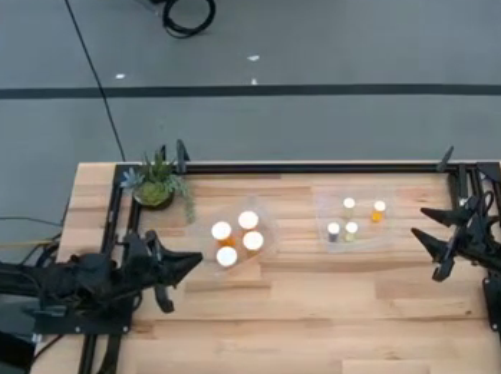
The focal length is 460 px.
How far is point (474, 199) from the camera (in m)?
0.895
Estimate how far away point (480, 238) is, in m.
0.813
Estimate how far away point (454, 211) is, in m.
0.898
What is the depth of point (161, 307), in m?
0.826
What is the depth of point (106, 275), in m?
0.801
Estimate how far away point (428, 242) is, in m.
0.892
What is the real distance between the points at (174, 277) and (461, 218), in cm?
57.3
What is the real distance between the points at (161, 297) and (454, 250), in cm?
55.4
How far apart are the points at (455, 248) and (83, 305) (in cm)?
73.4
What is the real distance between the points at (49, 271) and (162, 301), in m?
0.238
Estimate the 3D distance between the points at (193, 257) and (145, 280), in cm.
9.9
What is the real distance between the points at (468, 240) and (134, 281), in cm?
62.4
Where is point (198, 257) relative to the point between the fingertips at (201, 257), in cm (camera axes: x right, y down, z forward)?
-0.4, 0.0, -0.9
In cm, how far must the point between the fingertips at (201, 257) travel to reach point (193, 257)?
1.7
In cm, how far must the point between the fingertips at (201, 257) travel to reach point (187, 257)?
2.8
